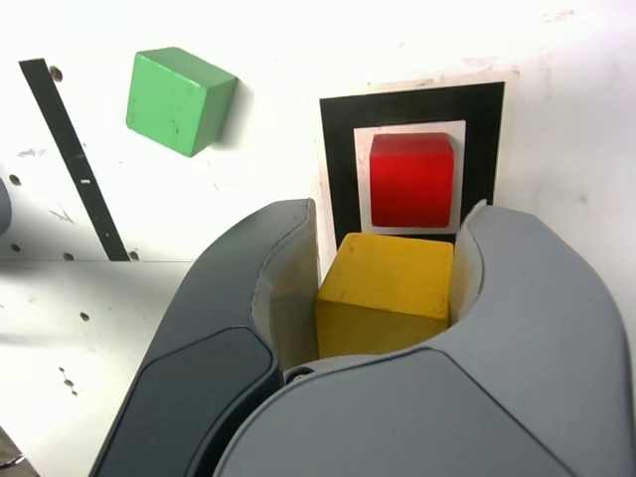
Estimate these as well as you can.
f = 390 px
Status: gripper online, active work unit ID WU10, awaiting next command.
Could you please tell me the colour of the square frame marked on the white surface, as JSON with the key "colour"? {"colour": "black"}
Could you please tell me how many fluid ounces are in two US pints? There are 32 US fluid ounces in two US pints.
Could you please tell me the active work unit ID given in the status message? The active work unit ID is WU10.
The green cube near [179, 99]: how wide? My estimate is 0.055 m.
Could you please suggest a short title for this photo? Gripper Among Coloured Blocks
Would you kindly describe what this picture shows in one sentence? A grey robotic gripper has a yellow block between its fingers, with a red block inside a black square frame and a green block nearby on a white surface.
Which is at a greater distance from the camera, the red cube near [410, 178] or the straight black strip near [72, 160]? Probably the straight black strip.
